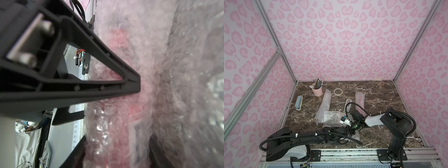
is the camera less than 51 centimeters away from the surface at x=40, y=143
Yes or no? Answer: no
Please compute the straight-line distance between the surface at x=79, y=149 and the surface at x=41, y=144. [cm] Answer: 92.3
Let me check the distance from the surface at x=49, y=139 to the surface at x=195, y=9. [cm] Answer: 69.6
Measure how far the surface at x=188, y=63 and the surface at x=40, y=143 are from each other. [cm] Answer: 100.4
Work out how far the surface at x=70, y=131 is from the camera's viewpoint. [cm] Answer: 28.3
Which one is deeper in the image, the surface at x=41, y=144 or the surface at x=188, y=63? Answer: surface at x=41, y=144
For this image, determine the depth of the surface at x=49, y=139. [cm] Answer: 52.5
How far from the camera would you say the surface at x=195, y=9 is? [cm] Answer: 7.2
